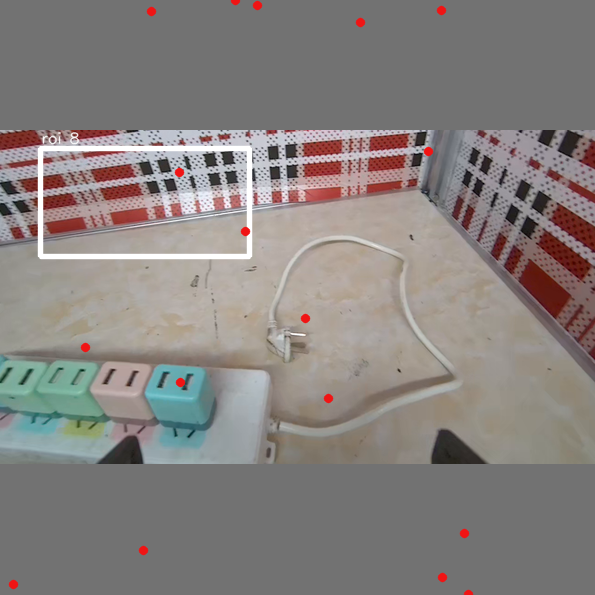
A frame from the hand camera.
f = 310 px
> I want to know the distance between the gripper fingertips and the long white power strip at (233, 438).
15.8 centimeters.
